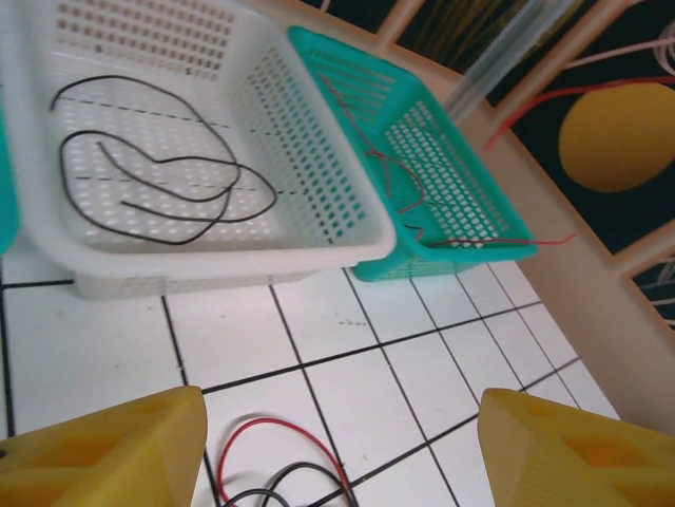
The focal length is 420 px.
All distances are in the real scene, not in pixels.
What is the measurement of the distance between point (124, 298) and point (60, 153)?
140mm

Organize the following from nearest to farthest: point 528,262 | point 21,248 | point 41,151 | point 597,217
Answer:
point 41,151 < point 21,248 < point 597,217 < point 528,262

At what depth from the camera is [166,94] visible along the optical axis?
460mm

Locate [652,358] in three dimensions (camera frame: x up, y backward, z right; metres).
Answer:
(-0.158, -0.634, 0.487)

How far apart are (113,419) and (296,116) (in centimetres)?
40.8

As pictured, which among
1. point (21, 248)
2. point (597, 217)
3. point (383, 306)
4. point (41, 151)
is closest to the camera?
point (41, 151)

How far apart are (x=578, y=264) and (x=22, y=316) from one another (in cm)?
75.9

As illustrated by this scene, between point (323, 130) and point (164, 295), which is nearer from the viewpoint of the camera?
point (164, 295)

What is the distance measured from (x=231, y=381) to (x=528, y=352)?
43.1 centimetres

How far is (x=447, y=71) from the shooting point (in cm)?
78.6

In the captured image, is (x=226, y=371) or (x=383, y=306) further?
(x=383, y=306)

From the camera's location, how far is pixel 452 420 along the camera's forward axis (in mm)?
419

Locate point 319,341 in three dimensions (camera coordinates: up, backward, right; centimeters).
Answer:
(-7.9, -38.6, -1.5)

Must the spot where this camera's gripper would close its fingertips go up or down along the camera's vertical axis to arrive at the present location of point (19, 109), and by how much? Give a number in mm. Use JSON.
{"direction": "up", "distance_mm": 115}

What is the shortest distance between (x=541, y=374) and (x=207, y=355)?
0.45 meters

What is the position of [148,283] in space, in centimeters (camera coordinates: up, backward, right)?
(-1.8, -27.1, -12.2)

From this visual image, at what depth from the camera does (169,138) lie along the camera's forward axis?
424 mm

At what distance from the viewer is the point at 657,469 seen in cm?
6.0

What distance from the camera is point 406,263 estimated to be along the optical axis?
1.343 feet

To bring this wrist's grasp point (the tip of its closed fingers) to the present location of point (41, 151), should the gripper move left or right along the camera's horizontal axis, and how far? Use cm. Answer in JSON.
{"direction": "left", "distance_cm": 16.2}

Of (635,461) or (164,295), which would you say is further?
(164,295)

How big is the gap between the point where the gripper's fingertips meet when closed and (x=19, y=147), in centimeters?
22.3

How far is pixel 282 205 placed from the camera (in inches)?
17.36

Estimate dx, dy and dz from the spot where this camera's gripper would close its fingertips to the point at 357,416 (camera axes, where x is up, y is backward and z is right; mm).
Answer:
(-105, -267, 17)

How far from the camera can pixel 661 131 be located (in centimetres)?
62.1

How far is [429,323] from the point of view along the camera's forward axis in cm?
49.0

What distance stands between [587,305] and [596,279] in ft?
0.15
